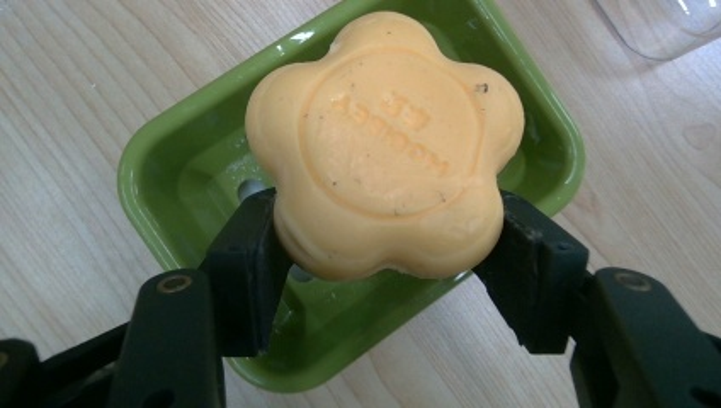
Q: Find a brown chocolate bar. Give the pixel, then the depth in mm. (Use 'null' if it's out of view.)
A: null
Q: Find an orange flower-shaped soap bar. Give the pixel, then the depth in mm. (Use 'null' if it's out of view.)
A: (386, 143), 64 millimeters
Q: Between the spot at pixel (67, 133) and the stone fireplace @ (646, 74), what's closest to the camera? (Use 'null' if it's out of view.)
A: null
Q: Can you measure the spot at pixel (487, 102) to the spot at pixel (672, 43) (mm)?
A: 144 millimeters.
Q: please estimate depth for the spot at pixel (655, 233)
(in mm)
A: 152 millimeters.
